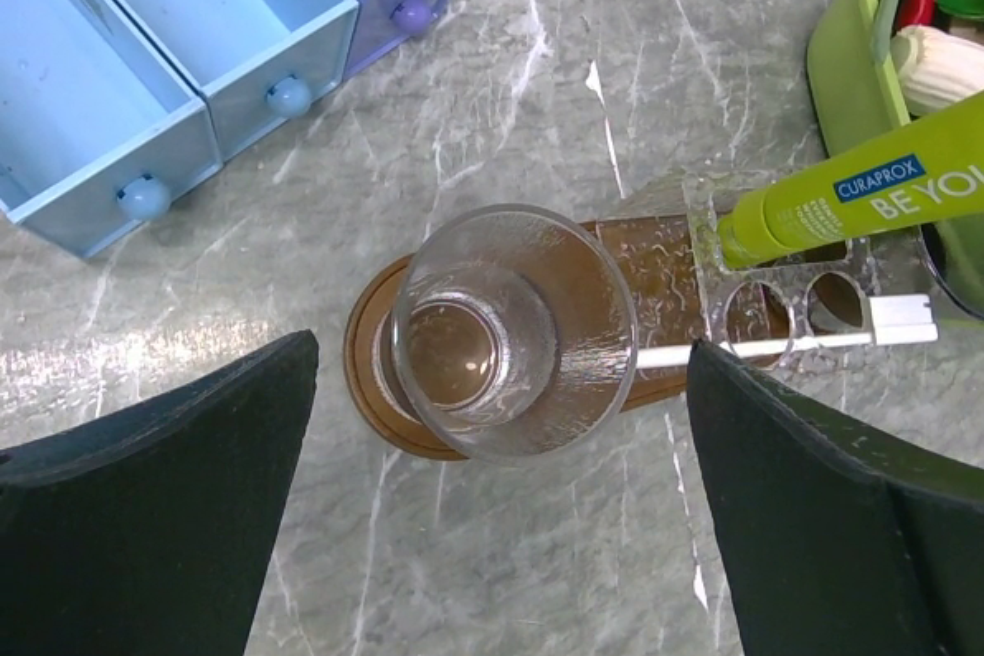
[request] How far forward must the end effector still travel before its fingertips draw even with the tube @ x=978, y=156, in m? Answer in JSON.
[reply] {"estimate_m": 0.060}
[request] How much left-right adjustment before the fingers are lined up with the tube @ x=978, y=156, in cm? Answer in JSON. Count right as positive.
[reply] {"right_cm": 13.2}
